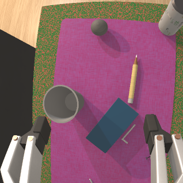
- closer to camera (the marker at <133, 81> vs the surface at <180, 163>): surface at <180, 163>
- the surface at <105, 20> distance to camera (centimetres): 41.5
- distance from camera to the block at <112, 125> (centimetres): 37.5
